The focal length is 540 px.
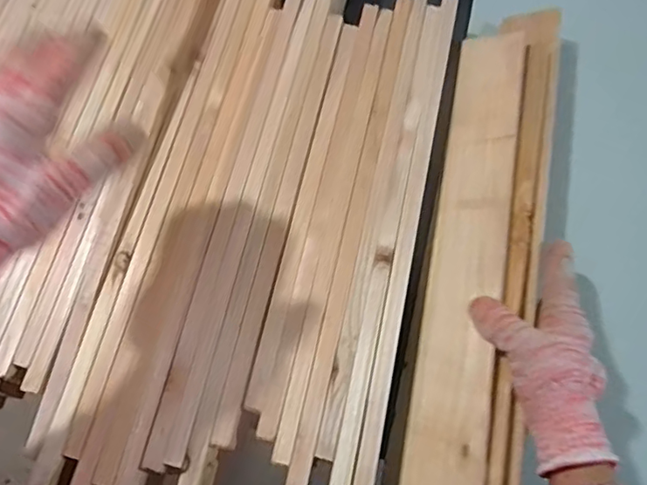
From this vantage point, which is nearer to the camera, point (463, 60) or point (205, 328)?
point (205, 328)

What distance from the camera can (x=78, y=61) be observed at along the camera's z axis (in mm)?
335

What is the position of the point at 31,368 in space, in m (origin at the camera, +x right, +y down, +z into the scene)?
(-0.227, 0.099, 0.427)

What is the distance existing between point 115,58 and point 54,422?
1.111 ft

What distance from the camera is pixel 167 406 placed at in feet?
1.36

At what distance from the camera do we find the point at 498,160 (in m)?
0.48

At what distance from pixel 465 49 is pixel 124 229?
37.3 centimetres

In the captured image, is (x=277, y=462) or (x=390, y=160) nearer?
(x=277, y=462)

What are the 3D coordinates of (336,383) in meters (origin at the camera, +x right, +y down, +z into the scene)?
(0.010, 0.110, 0.419)

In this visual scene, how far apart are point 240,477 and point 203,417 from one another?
315mm

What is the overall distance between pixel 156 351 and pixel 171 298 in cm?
4.5

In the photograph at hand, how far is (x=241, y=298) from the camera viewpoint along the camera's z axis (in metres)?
0.45

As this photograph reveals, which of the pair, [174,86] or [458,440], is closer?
[458,440]

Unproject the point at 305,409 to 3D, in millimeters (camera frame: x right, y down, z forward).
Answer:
(-14, 128, 411)

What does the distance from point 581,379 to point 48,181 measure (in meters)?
0.37

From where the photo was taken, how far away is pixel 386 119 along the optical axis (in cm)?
51.4

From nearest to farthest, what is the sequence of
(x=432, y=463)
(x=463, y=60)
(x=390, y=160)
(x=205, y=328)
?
(x=432, y=463), (x=205, y=328), (x=390, y=160), (x=463, y=60)

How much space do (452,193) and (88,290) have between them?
1.056 feet

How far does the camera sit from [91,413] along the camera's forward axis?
0.41m

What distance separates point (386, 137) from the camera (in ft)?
1.66

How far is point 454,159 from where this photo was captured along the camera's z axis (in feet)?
1.66

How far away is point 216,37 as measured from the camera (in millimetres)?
544

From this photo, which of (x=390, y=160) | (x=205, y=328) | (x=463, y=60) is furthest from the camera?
(x=463, y=60)
